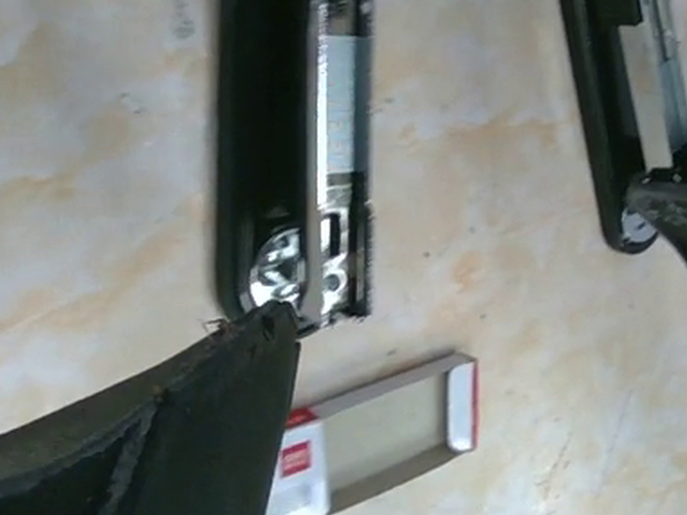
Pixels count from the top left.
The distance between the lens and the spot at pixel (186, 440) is 10.5 cm.
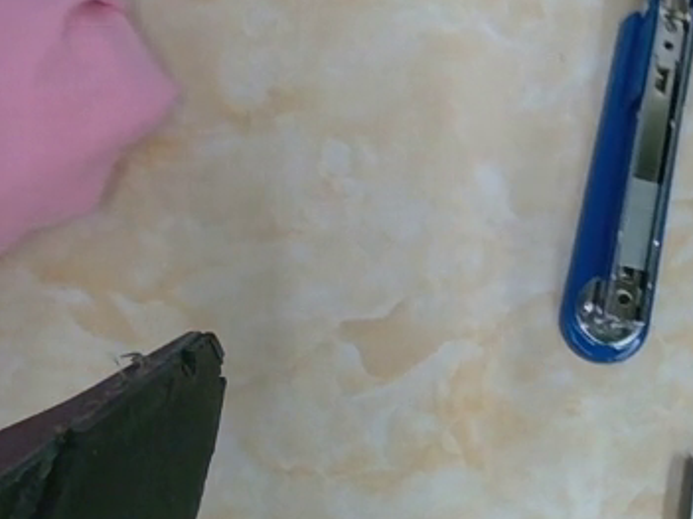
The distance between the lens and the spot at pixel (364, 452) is 34.2 cm.
